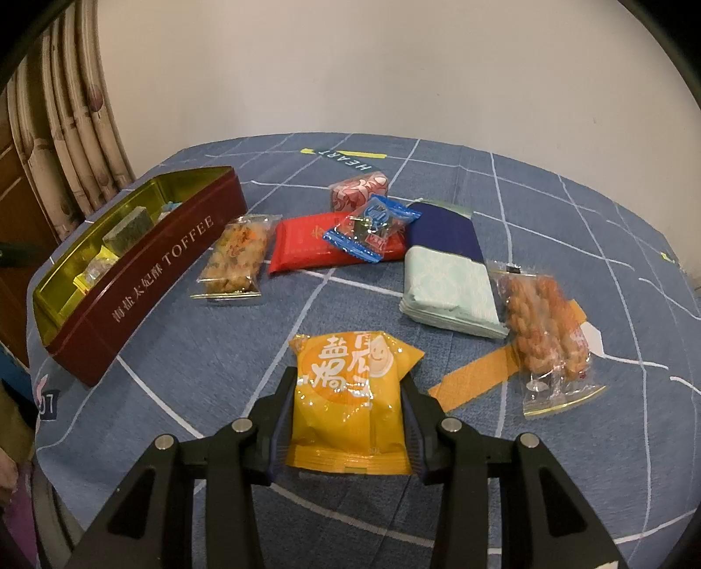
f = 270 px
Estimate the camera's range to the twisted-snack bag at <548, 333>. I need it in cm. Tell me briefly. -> Depth: 11.4cm.
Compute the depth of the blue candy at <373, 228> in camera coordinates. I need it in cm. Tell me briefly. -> I'd say 16.5cm.
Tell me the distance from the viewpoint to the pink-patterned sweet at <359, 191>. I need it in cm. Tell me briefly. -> Estimated at 20.3cm.
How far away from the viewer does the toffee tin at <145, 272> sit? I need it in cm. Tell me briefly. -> Depth: 16.0cm.
